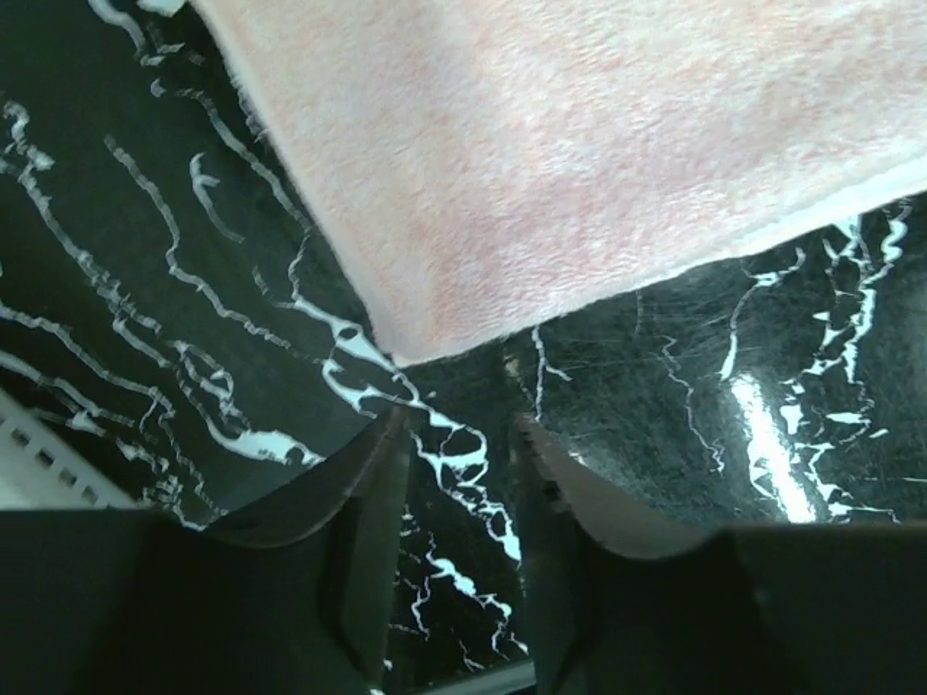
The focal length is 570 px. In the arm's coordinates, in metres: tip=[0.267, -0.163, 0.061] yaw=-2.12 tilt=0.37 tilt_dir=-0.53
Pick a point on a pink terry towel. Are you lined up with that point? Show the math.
Pink terry towel: pixel (507, 165)
Going straight down, the gripper lands at: (460, 353)
Offset right in the image ≈ 0.012 m
Offset up in the image ≈ 0.061 m
Image right, in the arm's axes = (cos(yaw), sin(yaw)) = (cos(-2.12), sin(-2.12)) = (-0.522, -0.853)
Image up, in the arm's axes = (-sin(yaw), cos(yaw)) = (0.853, -0.522)
Move = offset right * image right + offset up * image up = 0.012 * (-0.522, -0.853) + 0.061 * (0.853, -0.522) = (0.046, -0.042) m
Target = tip + move = (0.267, -0.163) + (0.046, -0.042) = (0.313, -0.205) m
Distance to move = sqrt(0.046^2 + (-0.042)^2) = 0.062 m
Lined up (within 0.02 m)? 0.062 >= 0.02, so no
